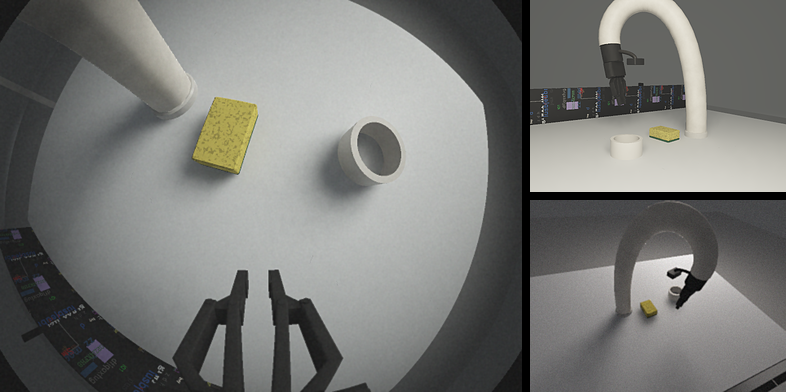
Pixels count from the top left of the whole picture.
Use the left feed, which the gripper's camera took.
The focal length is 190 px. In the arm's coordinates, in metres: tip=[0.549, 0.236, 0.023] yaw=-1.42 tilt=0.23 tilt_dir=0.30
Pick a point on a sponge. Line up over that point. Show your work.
Sponge: at (226, 135)
Going straight down, the gripper lands at: (261, 245)
Error right in the picture ≈ -0.043 m
Error up in the picture ≈ 0.147 m
Picture right, in the arm's axes = (cos(yaw), sin(yaw)) = (cos(-1.42), sin(-1.42)) = (0.150, -0.989)
Picture up, in the arm's axes = (-sin(yaw), cos(yaw)) = (0.989, 0.150)
Move = error right * picture right + error up * picture up = -0.043 * (0.150, -0.989) + 0.147 * (0.989, 0.150) = (0.139, 0.065) m
New position = tip + move = (0.549, 0.236) + (0.139, 0.065) = (0.688, 0.301) m
Length of the move = sqrt(0.139^2 + 0.065^2) = 0.153 m
Lined up before moving (within 0.02 m)? 0.153 >= 0.02, so no
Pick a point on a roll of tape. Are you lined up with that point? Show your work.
Roll of tape: at (387, 148)
Going straight down, the gripper lands at: (261, 245)
Error right in the picture ≈ 0.198 m
Error up in the picture ≈ 0.141 m
Picture right, in the arm's axes = (cos(yaw), sin(yaw)) = (cos(-1.42), sin(-1.42)) = (0.150, -0.989)
Picture up, in the arm's axes = (-sin(yaw), cos(yaw)) = (0.989, 0.150)
Move = error right * picture right + error up * picture up = 0.198 * (0.150, -0.989) + 0.141 * (0.989, 0.150) = (0.169, -0.175) m
New position = tip + move = (0.549, 0.236) + (0.169, -0.175) = (0.718, 0.061) m
Length of the move = sqrt(0.169^2 + (-0.175)^2) = 0.243 m
Lined up (within 0.02 m)? 0.243 >= 0.02, so no
